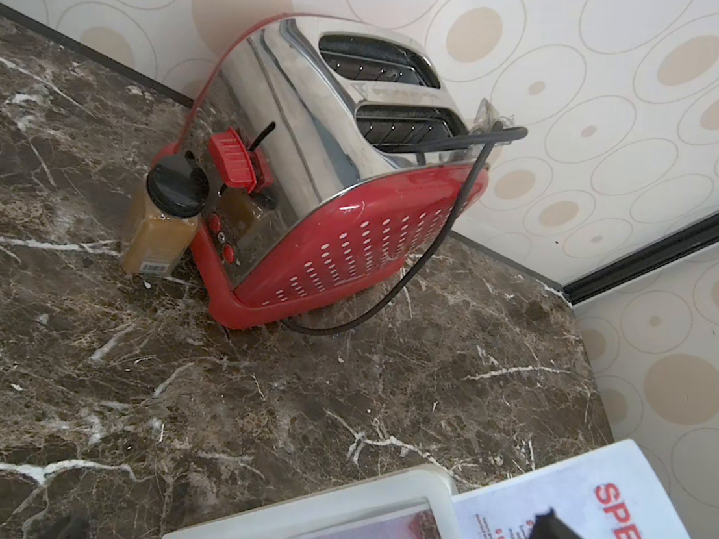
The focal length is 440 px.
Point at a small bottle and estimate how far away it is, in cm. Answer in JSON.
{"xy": [166, 205], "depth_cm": 30.6}
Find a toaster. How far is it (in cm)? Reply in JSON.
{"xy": [318, 105], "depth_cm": 30.0}
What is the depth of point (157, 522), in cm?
31.2
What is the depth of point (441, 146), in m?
0.34
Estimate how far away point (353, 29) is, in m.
0.35
